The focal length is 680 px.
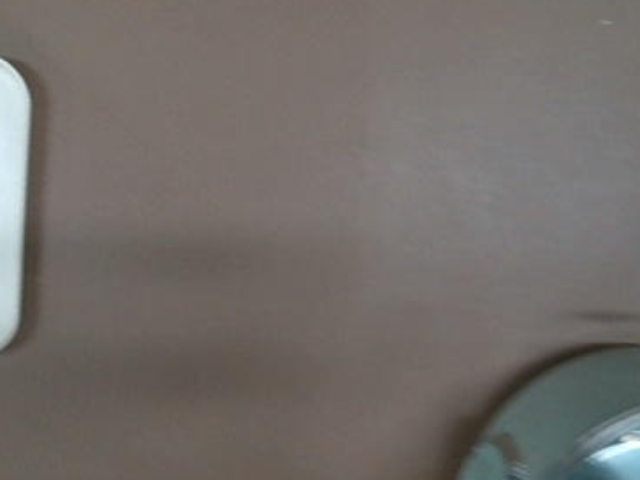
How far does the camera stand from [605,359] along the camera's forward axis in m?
0.455

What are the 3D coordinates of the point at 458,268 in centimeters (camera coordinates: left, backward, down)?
(-10.1, -49.5, 2.1)

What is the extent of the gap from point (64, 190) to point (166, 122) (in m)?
0.092

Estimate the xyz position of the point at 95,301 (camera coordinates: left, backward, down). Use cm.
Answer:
(16.8, -50.8, 4.7)

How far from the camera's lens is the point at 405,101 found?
49.3cm

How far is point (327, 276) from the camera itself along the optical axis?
0.499m

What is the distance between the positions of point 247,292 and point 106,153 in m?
0.144

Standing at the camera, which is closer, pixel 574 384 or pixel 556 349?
pixel 574 384

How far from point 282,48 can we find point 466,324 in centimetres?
23.9

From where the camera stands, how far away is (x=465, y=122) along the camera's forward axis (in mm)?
491

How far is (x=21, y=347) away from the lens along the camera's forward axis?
0.511 m

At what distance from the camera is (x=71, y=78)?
50.3cm

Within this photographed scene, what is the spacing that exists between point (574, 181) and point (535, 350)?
0.411 ft

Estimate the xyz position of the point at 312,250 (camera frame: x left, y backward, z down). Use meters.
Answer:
(0.006, -0.499, 0.008)

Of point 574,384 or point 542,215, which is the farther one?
point 542,215

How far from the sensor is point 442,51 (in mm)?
490

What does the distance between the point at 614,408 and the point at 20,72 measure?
0.460m

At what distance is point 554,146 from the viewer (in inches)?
19.24

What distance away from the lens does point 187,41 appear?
49.8cm

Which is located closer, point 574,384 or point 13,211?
point 574,384

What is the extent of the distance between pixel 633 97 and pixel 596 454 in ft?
0.840
